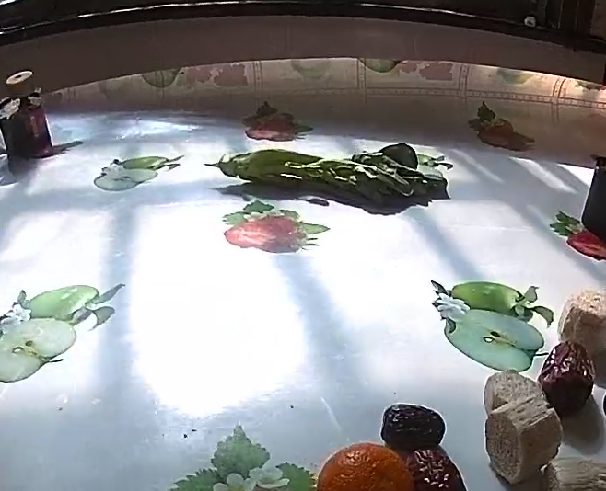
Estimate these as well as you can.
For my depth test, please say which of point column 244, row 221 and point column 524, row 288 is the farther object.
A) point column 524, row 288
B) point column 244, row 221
B) point column 244, row 221
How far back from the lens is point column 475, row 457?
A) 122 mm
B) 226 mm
B) 226 mm
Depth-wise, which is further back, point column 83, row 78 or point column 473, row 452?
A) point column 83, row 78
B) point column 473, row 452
A) point column 83, row 78
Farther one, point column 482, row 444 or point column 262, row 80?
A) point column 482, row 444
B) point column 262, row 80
B) point column 262, row 80
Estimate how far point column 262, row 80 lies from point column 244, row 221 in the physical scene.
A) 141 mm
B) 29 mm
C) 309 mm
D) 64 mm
C) 309 mm
